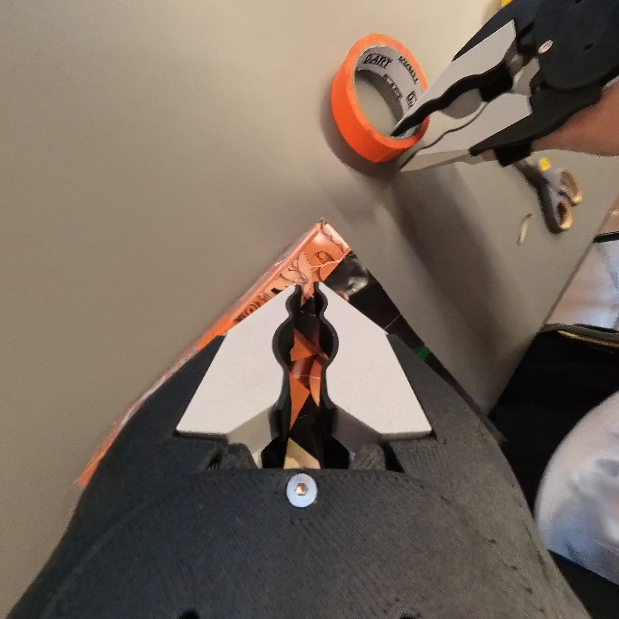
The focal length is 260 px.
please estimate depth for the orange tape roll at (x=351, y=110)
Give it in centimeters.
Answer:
It's about 21.8 cm away.
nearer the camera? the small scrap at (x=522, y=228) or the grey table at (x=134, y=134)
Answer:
The grey table is closer.
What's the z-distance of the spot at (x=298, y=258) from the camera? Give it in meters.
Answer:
That's 0.159 m.
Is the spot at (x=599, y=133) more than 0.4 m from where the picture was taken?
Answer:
No
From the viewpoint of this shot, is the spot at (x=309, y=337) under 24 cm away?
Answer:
Yes
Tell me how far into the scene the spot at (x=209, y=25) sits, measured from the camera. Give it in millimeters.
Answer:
Close to 197 mm.
